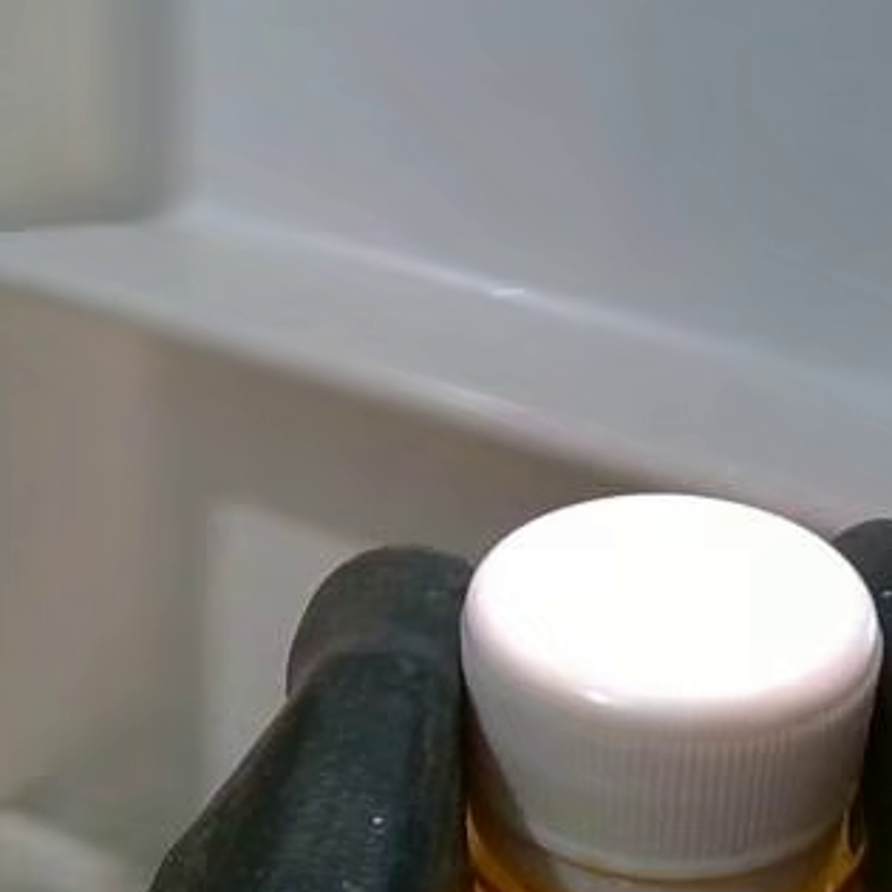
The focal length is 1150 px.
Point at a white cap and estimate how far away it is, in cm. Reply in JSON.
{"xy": [666, 649], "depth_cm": 7.1}
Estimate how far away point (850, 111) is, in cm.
27.7
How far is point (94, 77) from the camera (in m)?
0.33
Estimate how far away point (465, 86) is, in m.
0.31
